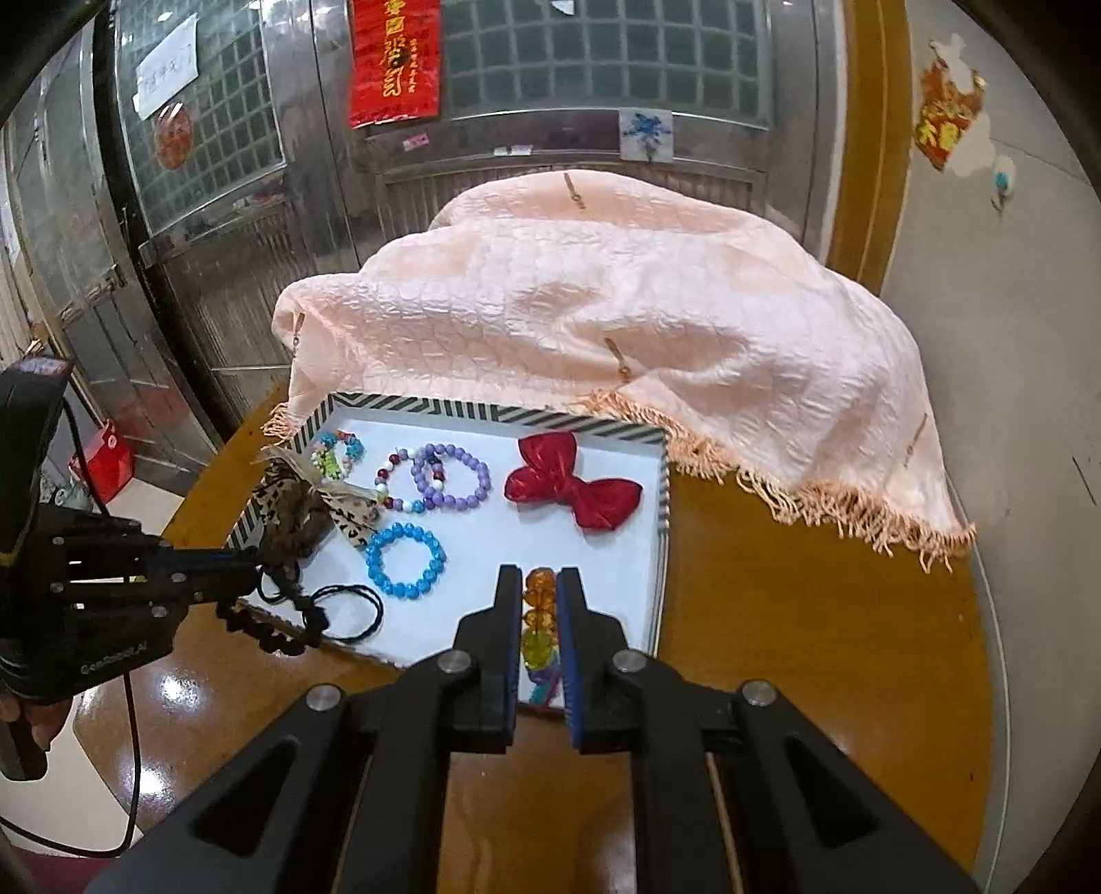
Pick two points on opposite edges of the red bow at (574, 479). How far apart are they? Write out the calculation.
True span ≈ 9.6 cm
Opposite edges: (524, 460), (638, 505)
Span in pixels = √((638 − 524)² + (505 − 460)²) = 123 px
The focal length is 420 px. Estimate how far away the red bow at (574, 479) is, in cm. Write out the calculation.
Distance = focal length × true span ÷ span in pixels = 420 × 9.6 ÷ 123 = 32.8 cm
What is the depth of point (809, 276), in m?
0.345
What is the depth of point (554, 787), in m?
0.193
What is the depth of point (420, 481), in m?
0.333
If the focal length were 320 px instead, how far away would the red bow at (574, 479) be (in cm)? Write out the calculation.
Distance = focal length × true span ÷ span in pixels = 320 × 9.6 ÷ 123 = 25.0 cm
